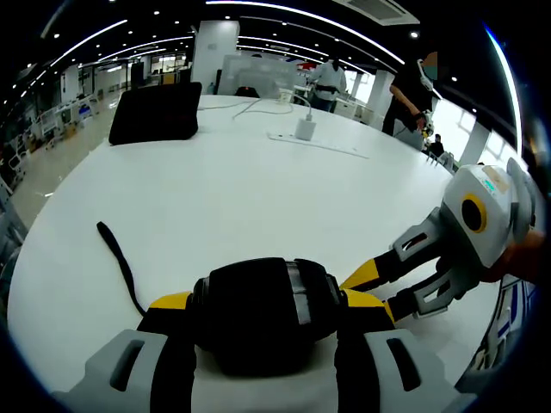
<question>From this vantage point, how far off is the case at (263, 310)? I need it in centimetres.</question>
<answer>Roughly 6.6 cm.</answer>
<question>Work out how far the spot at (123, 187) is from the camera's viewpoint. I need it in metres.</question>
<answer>Roughly 0.208 m.</answer>
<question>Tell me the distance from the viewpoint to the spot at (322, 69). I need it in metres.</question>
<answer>Roughly 2.049 m.</answer>
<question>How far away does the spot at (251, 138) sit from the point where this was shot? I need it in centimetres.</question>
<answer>Roughly 38.9 cm.</answer>
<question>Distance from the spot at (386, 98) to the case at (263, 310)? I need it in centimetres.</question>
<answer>Roughly 650.5 cm.</answer>
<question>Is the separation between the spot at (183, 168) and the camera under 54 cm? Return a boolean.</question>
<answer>True</answer>
